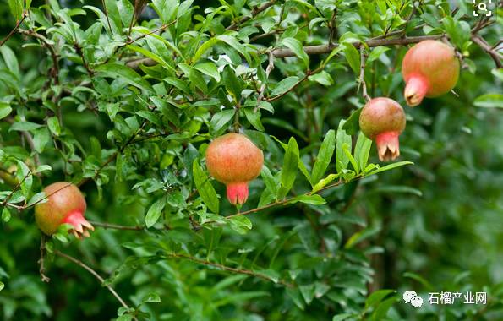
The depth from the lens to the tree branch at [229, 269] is 125 centimeters.
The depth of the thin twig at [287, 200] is 111 centimeters.
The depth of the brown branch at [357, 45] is 109 centimeters.
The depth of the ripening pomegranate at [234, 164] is 101 centimeters.
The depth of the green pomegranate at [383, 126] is 101 centimeters.
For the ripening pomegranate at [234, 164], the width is 6 centimeters.
